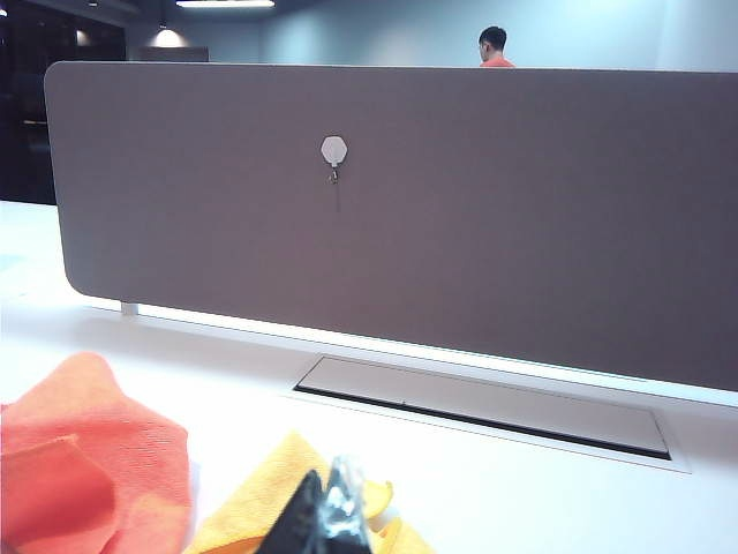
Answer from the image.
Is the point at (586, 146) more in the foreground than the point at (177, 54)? Yes.
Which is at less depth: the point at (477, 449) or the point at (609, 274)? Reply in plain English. Weighing the point at (477, 449) against the point at (609, 274) for camera distance, the nearer is the point at (477, 449).
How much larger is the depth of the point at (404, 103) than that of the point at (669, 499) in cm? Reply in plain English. The camera's distance to the point at (404, 103) is greater than its distance to the point at (669, 499) by 15.7 centimetres.
